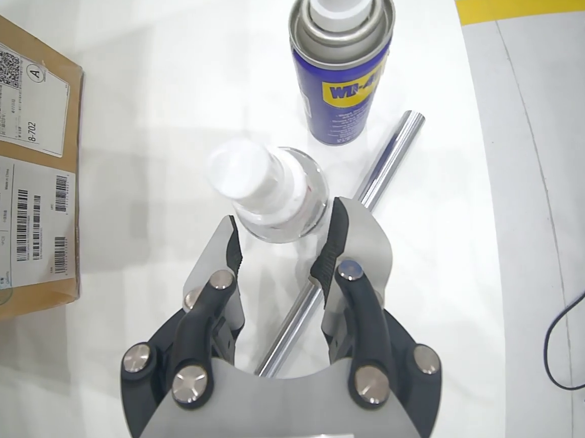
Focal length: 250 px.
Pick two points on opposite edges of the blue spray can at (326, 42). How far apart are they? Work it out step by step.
Real size: about 4.4 cm
Edge pixels: (288, 33), (386, 57)
Apparent size = sqrt((386 - 288)^2 + (57 - 33)^2) = 101 px
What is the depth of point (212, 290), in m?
0.081
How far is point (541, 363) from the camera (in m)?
0.622
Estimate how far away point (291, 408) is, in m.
0.053
